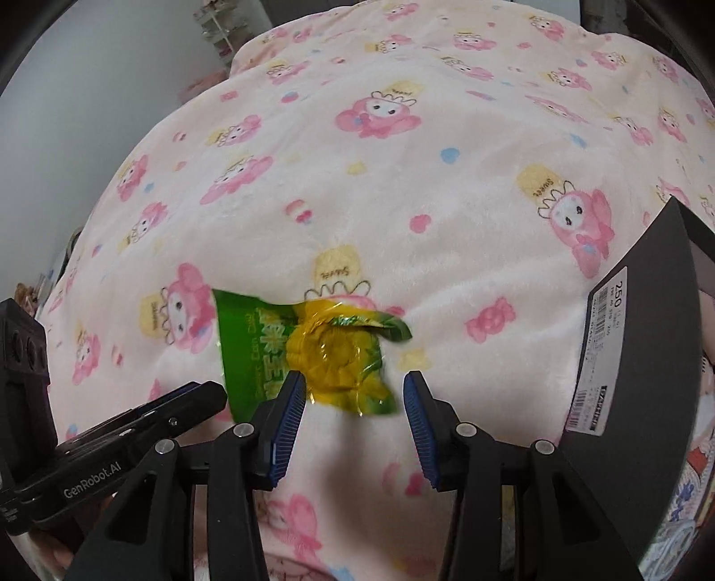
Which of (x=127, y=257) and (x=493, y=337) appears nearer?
(x=493, y=337)

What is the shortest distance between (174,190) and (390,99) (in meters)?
0.31

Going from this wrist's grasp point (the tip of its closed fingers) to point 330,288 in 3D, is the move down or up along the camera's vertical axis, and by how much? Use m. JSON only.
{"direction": "up", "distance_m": 0.049}

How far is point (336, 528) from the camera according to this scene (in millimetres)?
128

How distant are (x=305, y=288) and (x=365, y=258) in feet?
0.16

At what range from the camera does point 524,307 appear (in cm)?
15.0

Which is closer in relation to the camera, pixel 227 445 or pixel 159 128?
pixel 227 445

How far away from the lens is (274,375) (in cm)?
18.7

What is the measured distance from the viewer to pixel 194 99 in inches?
13.50

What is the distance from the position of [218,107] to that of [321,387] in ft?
1.59

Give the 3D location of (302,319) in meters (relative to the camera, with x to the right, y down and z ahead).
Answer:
(-0.036, 0.010, 0.192)

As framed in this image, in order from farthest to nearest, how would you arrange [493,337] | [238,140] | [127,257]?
[238,140]
[127,257]
[493,337]

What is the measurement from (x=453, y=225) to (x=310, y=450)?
0.592 feet

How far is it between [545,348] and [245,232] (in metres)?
0.25

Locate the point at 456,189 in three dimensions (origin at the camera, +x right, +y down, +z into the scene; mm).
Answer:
(80, -90, 190)

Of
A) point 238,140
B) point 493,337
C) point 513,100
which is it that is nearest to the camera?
point 493,337

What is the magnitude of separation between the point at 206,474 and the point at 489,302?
168mm

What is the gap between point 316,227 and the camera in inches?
8.61

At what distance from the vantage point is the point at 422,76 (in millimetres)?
233

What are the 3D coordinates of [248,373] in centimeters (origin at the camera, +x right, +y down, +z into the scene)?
(-7.4, 4.8, 17.8)

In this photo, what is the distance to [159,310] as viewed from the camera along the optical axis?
221 millimetres

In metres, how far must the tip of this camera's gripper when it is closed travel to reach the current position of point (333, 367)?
0.04

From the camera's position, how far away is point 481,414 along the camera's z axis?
0.455 feet

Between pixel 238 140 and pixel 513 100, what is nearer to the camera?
pixel 513 100

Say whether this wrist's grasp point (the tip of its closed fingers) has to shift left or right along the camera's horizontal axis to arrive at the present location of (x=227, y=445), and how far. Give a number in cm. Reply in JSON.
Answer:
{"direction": "left", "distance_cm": 3.8}

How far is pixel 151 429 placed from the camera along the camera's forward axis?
9.6 cm

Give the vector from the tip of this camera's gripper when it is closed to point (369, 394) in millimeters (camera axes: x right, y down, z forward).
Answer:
(8, 17, 29)
